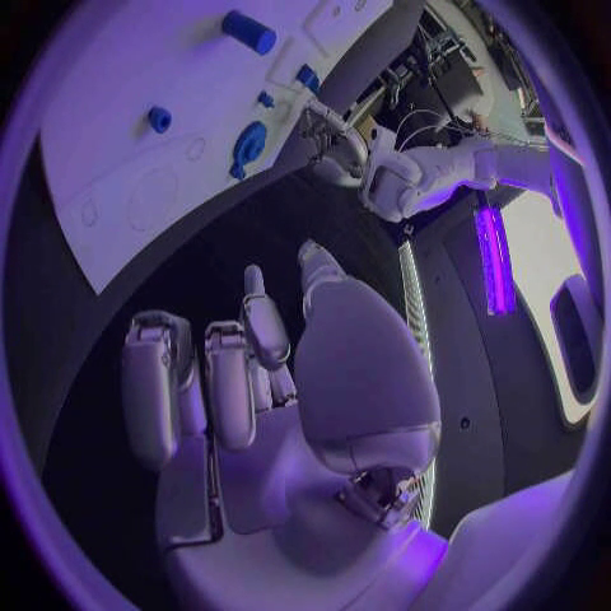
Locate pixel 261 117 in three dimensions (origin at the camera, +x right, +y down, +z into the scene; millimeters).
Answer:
(-56, -217, 189)

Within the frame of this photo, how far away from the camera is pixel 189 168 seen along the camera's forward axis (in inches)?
5.81

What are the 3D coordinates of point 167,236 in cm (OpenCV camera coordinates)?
(-20.5, -8.5, 21.0)

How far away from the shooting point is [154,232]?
15.8cm

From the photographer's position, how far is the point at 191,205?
20.1 cm

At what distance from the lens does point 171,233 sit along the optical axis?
215 millimetres

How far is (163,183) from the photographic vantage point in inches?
4.98

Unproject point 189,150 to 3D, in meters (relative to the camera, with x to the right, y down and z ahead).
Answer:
(-0.116, -0.128, 0.129)

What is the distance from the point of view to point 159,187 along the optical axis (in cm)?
12.5

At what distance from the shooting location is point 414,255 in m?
2.05

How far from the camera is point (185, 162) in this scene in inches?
5.33

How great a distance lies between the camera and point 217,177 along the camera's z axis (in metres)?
0.21
